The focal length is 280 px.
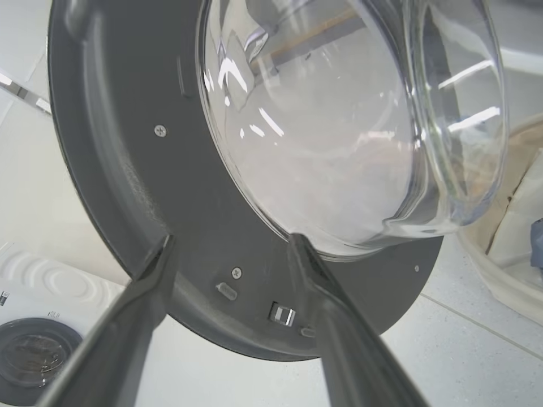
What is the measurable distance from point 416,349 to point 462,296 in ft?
0.422

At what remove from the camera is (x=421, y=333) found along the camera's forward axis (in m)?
0.555

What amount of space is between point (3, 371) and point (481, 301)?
1.426 metres

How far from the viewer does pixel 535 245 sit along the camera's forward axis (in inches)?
16.45

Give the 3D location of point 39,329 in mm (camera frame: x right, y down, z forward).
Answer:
(-839, 462, 899)

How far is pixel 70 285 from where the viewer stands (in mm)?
1026

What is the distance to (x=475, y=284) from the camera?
0.548 m

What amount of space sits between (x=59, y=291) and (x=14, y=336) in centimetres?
19.6

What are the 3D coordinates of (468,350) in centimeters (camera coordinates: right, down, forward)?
(32.4, 24.5, 49.8)

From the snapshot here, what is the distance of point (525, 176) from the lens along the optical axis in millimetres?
433

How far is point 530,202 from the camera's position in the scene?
0.443 m

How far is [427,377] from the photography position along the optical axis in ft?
1.678

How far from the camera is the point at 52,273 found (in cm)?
103.4

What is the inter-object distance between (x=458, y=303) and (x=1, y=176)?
1.762 meters

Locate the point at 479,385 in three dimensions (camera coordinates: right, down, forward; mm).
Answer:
(324, 285, 465)

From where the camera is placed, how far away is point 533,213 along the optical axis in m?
0.446
